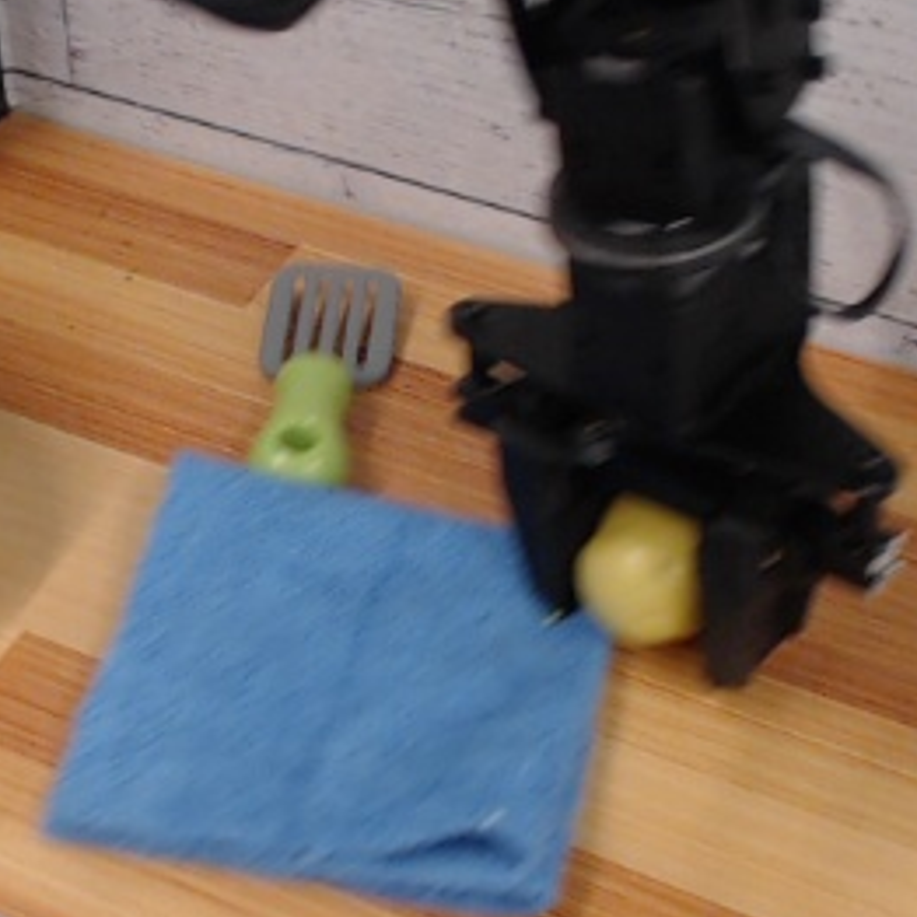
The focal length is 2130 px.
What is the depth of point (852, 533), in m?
0.407
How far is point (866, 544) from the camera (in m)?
0.408
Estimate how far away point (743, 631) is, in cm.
43.0
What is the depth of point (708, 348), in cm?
40.2
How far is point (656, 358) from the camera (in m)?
0.401
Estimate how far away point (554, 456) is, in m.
0.444
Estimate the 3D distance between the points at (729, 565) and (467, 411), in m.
0.075
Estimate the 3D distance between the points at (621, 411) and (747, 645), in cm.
5.6
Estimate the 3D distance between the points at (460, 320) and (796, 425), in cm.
7.7
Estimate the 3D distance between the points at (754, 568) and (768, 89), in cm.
9.7
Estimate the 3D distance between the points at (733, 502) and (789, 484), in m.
0.013
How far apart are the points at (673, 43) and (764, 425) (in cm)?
8.1
